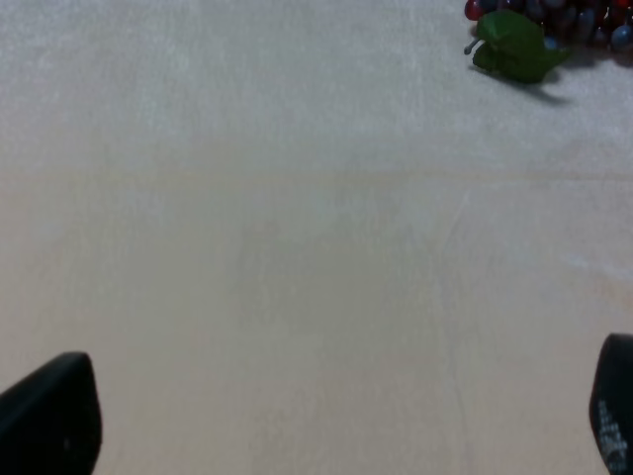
The grape leaf lies to the gripper's right.
In the gripper's forward direction, the gap from the tips to the grape leaf measures 13.9 inches.
